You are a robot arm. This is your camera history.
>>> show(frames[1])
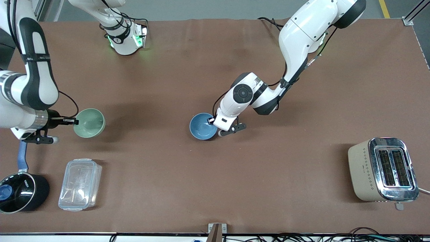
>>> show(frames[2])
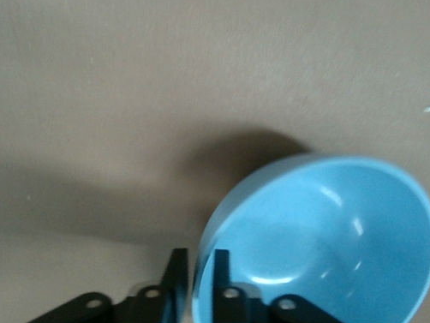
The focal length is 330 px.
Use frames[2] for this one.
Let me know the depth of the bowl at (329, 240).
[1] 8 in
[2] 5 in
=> [1] 8 in
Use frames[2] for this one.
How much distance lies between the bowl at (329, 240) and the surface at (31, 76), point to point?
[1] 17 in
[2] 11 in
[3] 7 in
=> [3] 7 in
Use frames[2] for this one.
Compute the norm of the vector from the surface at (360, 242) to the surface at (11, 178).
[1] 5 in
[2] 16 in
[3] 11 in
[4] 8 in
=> [4] 8 in
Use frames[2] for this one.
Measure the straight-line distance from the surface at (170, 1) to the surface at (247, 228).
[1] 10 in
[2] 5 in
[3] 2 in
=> [2] 5 in
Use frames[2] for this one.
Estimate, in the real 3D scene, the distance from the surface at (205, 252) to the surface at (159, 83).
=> 3 in
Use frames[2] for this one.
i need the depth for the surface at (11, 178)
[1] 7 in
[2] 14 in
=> [1] 7 in
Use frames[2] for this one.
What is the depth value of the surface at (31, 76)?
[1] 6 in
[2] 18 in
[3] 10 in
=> [1] 6 in
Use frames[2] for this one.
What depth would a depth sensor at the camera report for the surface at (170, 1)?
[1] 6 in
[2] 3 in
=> [1] 6 in
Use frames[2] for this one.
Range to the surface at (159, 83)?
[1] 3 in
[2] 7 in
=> [2] 7 in
